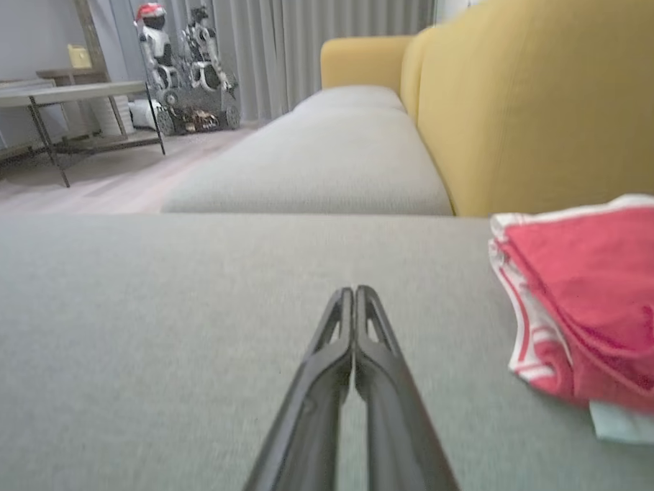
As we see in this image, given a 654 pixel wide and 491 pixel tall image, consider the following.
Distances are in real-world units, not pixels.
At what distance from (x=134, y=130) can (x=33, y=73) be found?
0.805 m

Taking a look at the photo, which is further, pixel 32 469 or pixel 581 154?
pixel 581 154

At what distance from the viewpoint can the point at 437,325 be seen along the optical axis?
245 mm

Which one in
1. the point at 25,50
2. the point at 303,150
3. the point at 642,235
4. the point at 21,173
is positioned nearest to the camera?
the point at 642,235

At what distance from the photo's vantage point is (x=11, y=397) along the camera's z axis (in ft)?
0.714

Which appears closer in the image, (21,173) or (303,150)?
(303,150)

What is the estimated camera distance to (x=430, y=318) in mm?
250

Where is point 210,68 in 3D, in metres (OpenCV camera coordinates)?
(-1.005, -1.534, 3.229)

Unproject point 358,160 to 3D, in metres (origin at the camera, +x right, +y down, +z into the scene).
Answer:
(0.066, -0.173, 0.739)

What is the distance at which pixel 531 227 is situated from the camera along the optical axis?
0.231 metres

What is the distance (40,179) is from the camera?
2127 millimetres

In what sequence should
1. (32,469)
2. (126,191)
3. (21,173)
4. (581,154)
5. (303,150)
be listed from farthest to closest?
(21,173)
(126,191)
(303,150)
(581,154)
(32,469)

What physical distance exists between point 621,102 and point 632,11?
0.104 metres

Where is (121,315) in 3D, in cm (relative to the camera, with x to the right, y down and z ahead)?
(-15.8, 5.4, 27.8)

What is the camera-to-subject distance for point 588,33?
1.386ft

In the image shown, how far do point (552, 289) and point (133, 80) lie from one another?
14.215ft

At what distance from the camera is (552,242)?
0.213 metres

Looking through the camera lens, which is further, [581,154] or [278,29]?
[278,29]

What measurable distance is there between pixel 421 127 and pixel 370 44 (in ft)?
5.603

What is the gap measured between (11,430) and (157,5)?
4003mm

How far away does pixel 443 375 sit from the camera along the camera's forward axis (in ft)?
0.677

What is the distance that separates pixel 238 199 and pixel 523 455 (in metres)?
0.583

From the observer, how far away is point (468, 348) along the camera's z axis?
8.80 inches
